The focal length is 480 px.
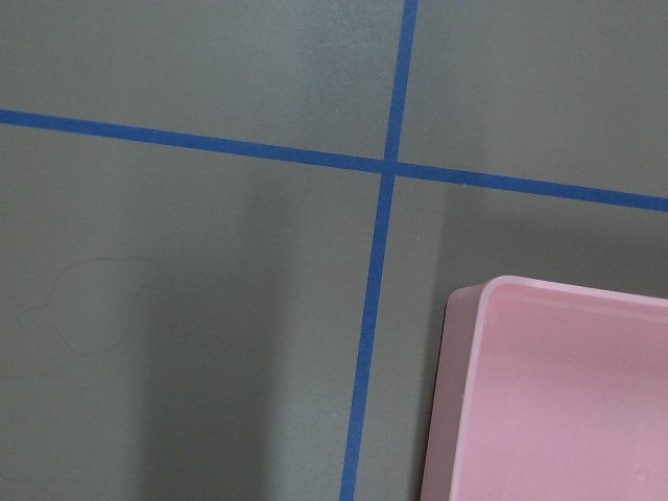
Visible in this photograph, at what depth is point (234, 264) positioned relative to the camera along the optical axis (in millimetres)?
350

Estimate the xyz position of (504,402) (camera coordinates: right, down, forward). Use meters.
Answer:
(0.121, 0.110, 0.346)

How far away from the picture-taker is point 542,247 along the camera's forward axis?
35.5 cm

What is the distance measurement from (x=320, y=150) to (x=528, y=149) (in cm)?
15.4

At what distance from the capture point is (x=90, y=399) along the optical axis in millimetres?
344

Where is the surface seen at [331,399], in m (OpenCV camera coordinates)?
(-0.003, 0.108, 0.347)

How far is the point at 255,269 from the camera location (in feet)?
1.15

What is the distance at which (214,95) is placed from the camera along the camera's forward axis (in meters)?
0.36

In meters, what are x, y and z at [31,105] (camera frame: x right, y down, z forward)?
(-0.223, -0.105, 0.353)

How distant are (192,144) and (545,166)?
0.26 metres

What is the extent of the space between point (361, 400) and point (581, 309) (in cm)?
17.3

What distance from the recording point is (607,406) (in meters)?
0.35

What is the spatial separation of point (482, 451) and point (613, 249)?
0.575ft

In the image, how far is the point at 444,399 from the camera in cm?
30.6

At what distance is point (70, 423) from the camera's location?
343 mm

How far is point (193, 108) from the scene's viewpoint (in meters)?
0.35

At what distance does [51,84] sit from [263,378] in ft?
0.87

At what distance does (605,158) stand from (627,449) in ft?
0.70
